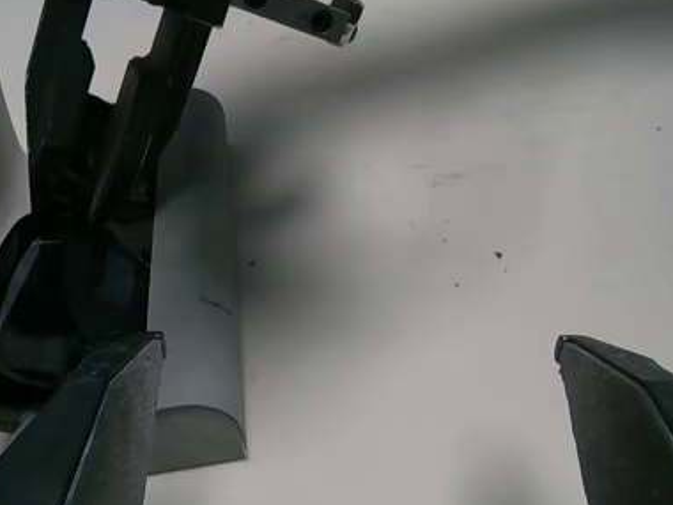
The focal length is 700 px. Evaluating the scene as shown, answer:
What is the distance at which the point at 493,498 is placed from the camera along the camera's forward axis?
0.521ft

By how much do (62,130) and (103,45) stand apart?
0.687ft

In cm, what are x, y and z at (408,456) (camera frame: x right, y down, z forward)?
(1.7, 5.0, 16.9)

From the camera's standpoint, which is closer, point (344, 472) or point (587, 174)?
point (344, 472)

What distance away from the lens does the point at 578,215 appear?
228 millimetres

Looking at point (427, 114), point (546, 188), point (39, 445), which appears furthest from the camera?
point (427, 114)

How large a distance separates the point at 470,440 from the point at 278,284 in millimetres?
79

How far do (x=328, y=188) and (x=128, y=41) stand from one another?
18.7 centimetres

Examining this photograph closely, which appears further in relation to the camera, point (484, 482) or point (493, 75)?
point (493, 75)

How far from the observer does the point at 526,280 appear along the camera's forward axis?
208 mm

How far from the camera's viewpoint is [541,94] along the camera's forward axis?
28.4 cm

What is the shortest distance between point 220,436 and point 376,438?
0.127ft

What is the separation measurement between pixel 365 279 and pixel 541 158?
0.084 meters

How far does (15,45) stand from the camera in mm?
391

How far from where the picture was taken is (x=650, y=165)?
24.1cm

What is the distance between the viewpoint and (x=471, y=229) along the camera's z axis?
0.229 m

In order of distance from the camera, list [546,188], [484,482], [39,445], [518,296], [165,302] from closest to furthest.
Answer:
1. [39,445]
2. [484,482]
3. [165,302]
4. [518,296]
5. [546,188]

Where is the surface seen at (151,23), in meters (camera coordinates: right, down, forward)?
(-0.104, -0.128, 0.388)

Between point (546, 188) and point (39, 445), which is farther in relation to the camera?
point (546, 188)

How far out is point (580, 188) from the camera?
0.237 m

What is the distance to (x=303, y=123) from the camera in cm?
29.0

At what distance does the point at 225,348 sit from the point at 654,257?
0.419ft

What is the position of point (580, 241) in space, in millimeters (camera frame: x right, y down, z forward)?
(74, -3, 219)
